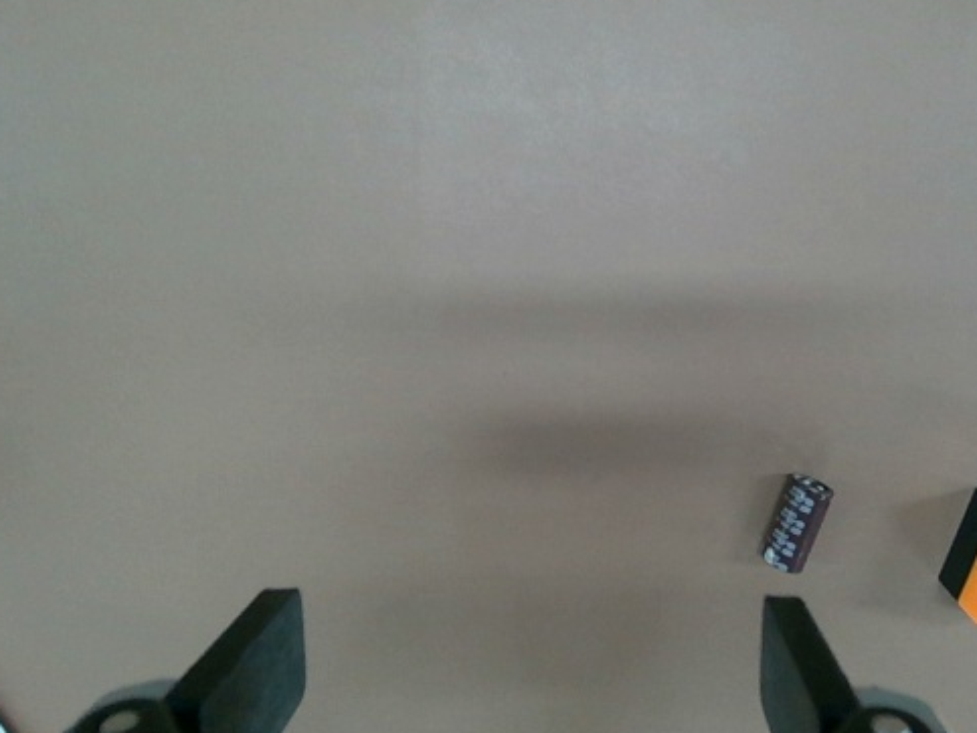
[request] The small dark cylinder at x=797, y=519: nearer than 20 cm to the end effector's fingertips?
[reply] No
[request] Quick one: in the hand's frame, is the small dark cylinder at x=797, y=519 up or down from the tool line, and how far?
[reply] 10.8 cm down
